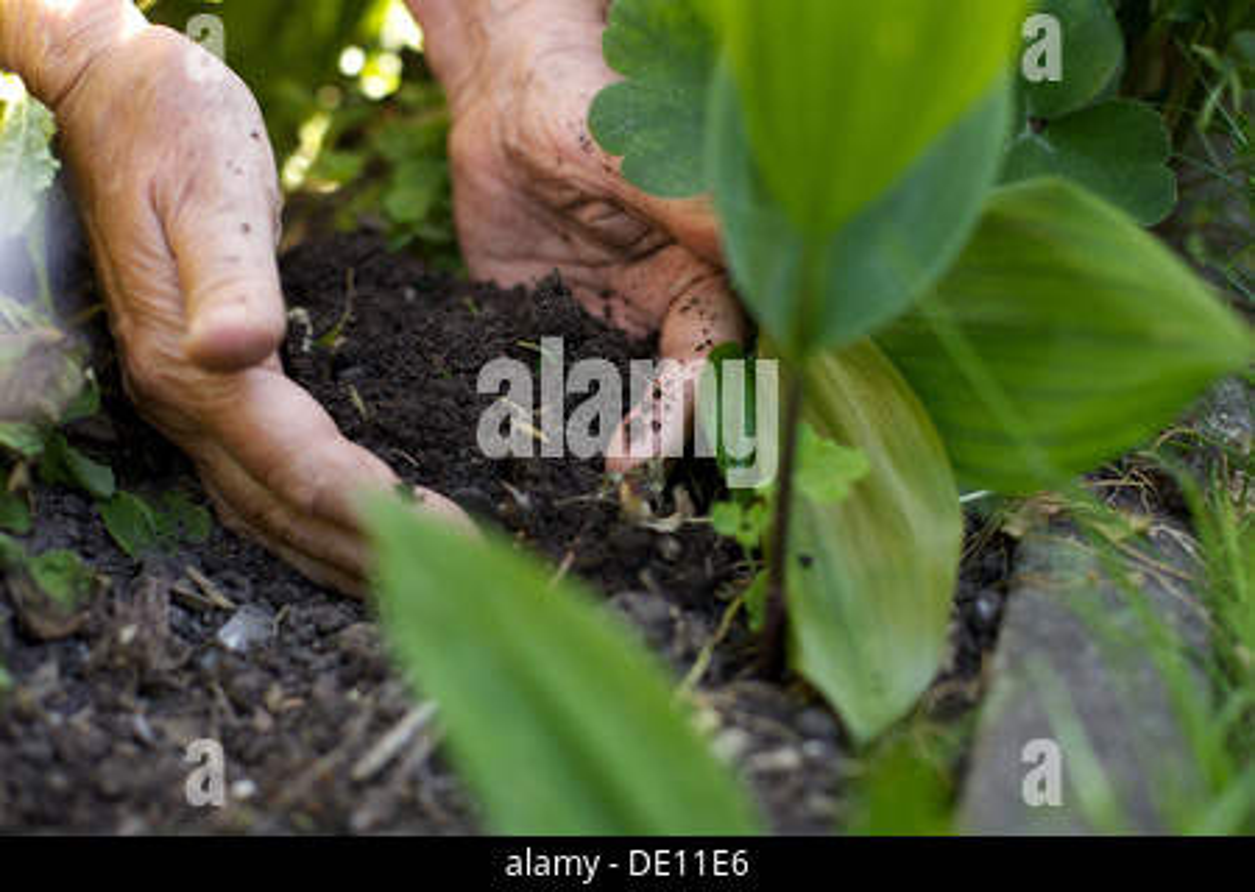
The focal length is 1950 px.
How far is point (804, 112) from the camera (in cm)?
46.6
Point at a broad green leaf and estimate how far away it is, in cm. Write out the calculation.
Position in the image: (874, 547)
Opposite edges: (871, 740), (874, 347)
Span in the image = √((874 - 871)² + (740 - 347)²) = 393 px
Real span ≈ 11.2 cm
Distance = focal length · real span / span in the image = 1950 · 11.2 / 393 = 55.6 cm
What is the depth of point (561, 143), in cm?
72.2
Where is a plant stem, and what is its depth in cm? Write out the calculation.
Position in the image: (782, 536)
Opposite edges: (771, 675), (793, 374)
Span in the image = √((793 - 771)² + (675 - 374)²) = 302 px
Real span ≈ 8.4 cm
Distance = focal length · real span / span in the image = 1950 · 8.4 / 302 = 54.2 cm
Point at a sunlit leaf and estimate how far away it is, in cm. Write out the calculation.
Position in the image: (545, 692)
Opposite edges: (372, 528), (726, 834)
Span in the image = √((726 - 372)² + (834 - 528)²) = 468 px
Real span ≈ 11.2 cm
Distance = focal length · real span / span in the image = 1950 · 11.2 / 468 = 46.7 cm
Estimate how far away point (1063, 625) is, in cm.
55.8
